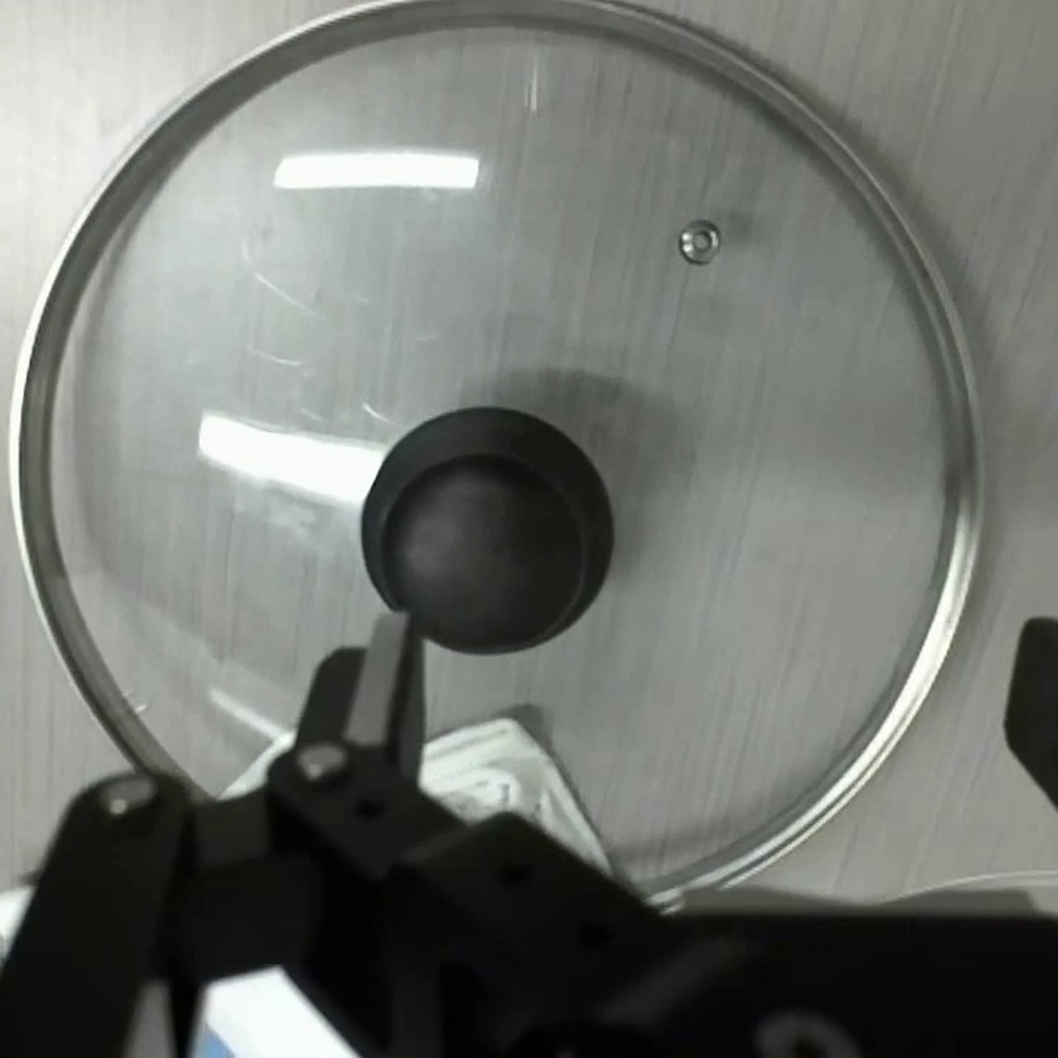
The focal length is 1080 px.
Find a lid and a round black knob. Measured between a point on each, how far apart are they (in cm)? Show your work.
Lid: pixel (492, 362), depth ≈ 27.5 cm
Round black knob: pixel (487, 516), depth ≈ 22.4 cm
Gap across the image ≈ 4.0 cm
Depth gap = 27.5 - 22.4 = 5.1 cm
Straight-line distance = √(gap across the image² + depth gap²) = √(4.0² + 5.1²) = 6.5 cm
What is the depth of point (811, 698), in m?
0.302
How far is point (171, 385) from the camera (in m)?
0.282
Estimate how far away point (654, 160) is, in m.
0.257
